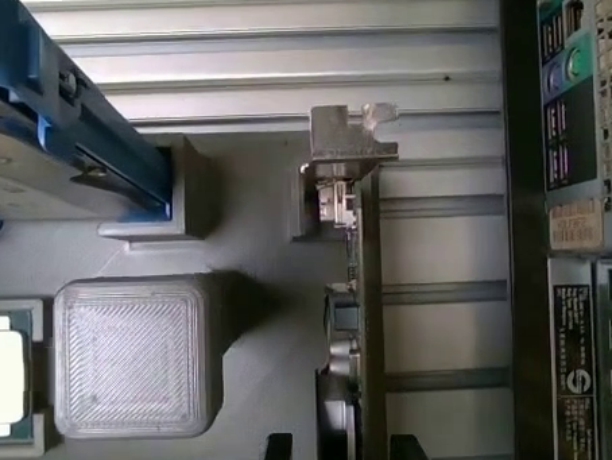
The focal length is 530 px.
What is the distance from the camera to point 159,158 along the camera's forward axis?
0.191 meters

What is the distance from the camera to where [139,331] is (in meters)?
0.092

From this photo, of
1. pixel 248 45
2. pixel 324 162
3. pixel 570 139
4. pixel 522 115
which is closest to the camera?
pixel 324 162

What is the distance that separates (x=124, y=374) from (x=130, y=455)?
0.159 meters

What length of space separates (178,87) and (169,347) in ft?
0.594

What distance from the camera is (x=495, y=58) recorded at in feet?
0.825

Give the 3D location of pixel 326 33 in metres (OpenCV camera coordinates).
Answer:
(0.010, -0.092, 0.251)

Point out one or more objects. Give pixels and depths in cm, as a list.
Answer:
- grey moulded tray (248, 323): 23.3 cm

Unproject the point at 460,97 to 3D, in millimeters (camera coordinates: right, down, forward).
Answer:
(72, -62, 250)

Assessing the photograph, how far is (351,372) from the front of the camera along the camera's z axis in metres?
0.160

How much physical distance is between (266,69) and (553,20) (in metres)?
0.124

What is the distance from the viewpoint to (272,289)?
0.235 m

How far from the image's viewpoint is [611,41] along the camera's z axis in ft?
0.590

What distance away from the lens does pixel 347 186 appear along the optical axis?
0.159 m

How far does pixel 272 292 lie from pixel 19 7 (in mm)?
164

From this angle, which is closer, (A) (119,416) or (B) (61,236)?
(A) (119,416)

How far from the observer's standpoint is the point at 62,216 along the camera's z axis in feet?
0.716

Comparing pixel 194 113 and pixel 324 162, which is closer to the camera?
pixel 324 162
